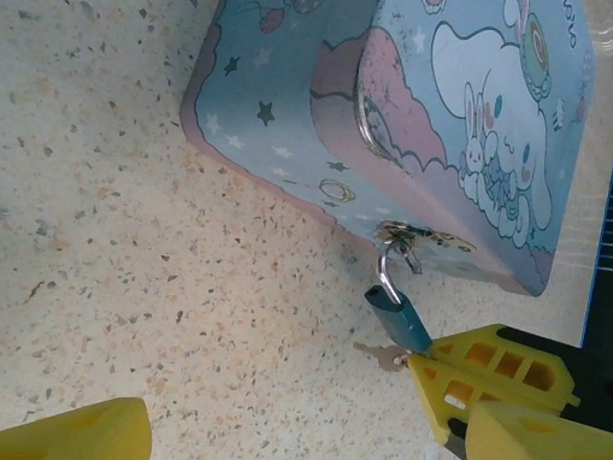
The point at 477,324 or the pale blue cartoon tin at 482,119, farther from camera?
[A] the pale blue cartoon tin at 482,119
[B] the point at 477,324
[B] the point at 477,324
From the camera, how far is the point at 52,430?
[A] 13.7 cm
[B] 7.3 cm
[B] 7.3 cm
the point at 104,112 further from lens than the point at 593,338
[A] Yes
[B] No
[B] No
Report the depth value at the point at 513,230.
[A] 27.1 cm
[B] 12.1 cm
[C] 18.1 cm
[C] 18.1 cm
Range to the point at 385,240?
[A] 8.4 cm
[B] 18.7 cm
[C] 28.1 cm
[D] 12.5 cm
[B] 18.7 cm
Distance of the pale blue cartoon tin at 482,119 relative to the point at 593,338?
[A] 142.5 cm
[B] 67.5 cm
[B] 67.5 cm
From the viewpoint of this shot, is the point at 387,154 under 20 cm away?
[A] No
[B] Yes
[B] Yes
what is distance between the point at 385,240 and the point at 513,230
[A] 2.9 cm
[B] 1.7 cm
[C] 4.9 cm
[C] 4.9 cm
